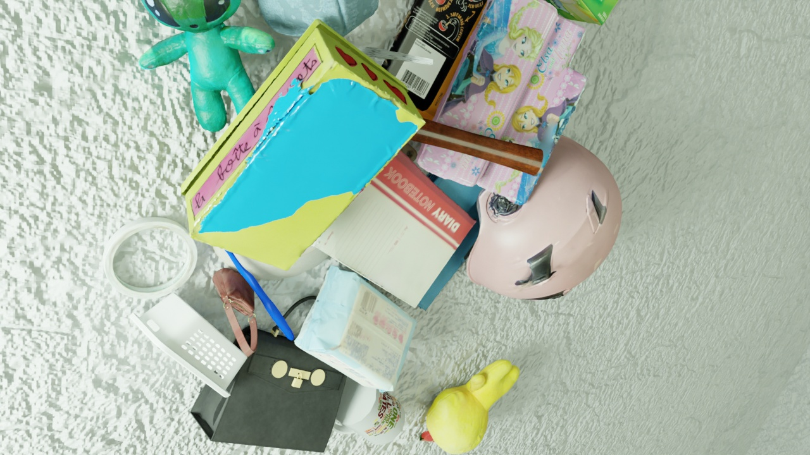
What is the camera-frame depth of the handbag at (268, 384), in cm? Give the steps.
Opposite edges: (201, 388), (332, 429)
True size across the view: about 18.2 cm
Size in pixels = sqrt((332 - 201)^2 + (429 - 388)^2) = 137 px
Focal length: about 580 px
Depth = focal length * true size / size in pixels = 580 * 18.2 / 137 = 77.1 cm
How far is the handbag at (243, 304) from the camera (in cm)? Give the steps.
Opposite edges: (222, 268), (255, 351)
True size across the view: about 9.9 cm
Size in pixels = sqrt((255 - 222)^2 + (351 - 268)^2) = 89 px
Depth = focal length * true size / size in pixels = 580 * 9.9 / 89 = 64.5 cm
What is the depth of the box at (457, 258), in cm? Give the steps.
Opposite edges: (437, 176), (425, 309)
True size across the view: about 19.0 cm
Size in pixels = sqrt((437 - 425)^2 + (309 - 176)^2) = 134 px
Depth = focal length * true size / size in pixels = 580 * 19.0 / 134 = 82.2 cm
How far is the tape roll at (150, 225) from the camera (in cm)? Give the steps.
Opposite edges: (103, 257), (197, 257)
True size across the view: about 10.1 cm
Size in pixels = 197 - 103 = 94 px
Depth = focal length * true size / size in pixels = 580 * 10.1 / 94 = 62.3 cm
